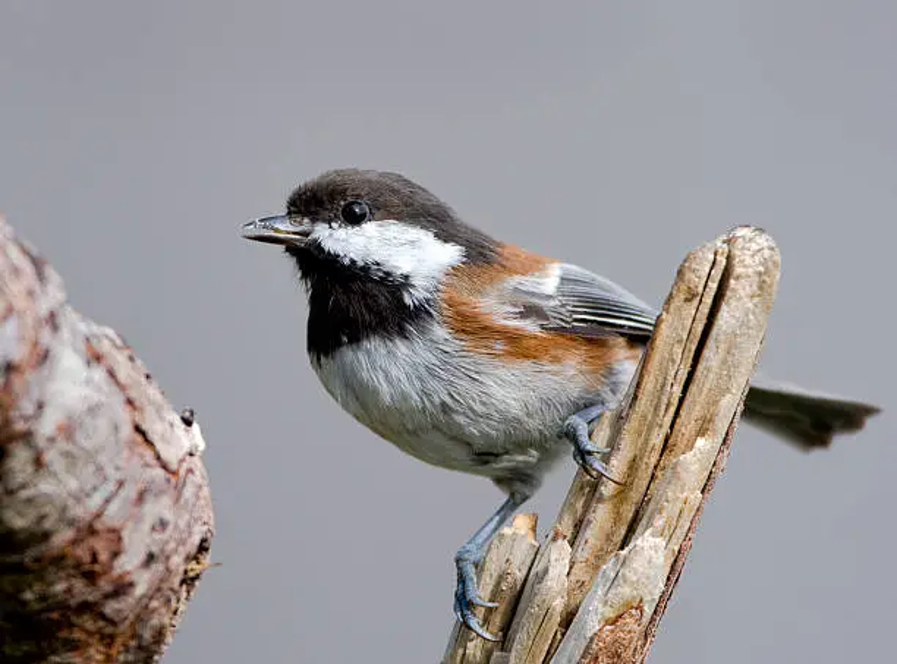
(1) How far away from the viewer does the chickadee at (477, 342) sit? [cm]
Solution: Depth: 26.4 cm.
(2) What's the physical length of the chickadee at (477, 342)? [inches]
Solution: That's around 4.1 in.
